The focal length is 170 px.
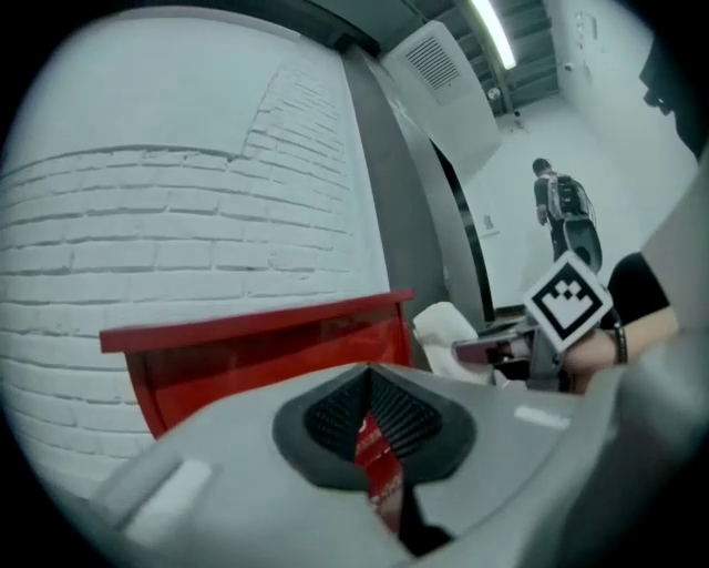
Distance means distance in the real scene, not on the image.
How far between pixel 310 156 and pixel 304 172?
88 mm

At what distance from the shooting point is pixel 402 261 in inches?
20.08

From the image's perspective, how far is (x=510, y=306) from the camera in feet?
7.13

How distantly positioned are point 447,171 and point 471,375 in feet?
11.21

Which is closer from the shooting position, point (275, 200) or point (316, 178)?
point (275, 200)

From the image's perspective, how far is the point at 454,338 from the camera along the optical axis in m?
0.21

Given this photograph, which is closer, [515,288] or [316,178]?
[316,178]

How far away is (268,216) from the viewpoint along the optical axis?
370mm

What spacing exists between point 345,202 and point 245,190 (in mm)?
318

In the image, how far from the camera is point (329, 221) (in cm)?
49.1

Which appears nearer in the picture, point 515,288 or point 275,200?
point 275,200

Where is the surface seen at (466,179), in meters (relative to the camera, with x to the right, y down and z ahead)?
(1.990, -1.909, 2.520)

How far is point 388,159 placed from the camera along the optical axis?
0.53 m

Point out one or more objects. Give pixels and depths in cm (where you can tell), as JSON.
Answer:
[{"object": "box", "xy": [256, 348]}, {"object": "person", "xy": [558, 204]}, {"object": "cloth", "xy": [443, 327], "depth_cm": 21.5}]

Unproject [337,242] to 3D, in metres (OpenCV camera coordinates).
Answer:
(-0.070, -0.118, 0.495)

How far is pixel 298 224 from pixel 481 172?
11.368 feet

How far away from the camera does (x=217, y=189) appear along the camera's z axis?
29.1 centimetres

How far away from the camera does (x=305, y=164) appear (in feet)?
1.53
